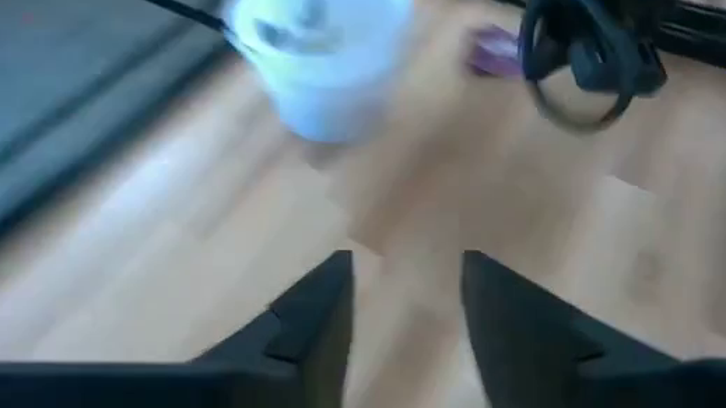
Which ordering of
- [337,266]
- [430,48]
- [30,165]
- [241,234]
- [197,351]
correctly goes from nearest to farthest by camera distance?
[337,266]
[197,351]
[241,234]
[430,48]
[30,165]

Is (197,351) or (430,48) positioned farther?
(430,48)

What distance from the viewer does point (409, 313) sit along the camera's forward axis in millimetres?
338

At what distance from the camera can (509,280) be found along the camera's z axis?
8.7 cm

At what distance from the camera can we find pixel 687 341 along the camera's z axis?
0.312 meters

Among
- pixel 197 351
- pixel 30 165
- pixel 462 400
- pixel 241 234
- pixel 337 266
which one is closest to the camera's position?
pixel 337 266

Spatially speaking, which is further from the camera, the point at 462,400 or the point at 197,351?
the point at 197,351

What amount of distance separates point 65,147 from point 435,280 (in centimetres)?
174.4

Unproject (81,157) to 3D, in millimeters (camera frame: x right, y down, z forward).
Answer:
(-265, -44, 429)

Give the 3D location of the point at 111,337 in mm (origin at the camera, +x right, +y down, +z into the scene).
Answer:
(-187, 99, 341)

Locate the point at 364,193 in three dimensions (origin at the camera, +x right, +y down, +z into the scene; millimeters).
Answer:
(1, -9, 401)

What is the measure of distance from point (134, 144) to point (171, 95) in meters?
0.066

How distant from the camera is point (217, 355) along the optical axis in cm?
6.1

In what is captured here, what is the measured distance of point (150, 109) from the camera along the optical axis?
18.21 inches

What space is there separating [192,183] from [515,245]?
0.289 m

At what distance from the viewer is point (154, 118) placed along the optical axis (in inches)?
18.31

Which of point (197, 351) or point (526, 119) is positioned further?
point (526, 119)

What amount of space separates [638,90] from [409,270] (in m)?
0.198

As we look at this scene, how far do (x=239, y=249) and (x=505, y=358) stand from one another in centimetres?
32.2

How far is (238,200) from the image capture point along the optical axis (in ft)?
1.324

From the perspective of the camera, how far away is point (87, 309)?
35.5cm

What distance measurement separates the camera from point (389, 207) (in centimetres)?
39.1

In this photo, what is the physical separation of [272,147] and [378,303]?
0.616ft
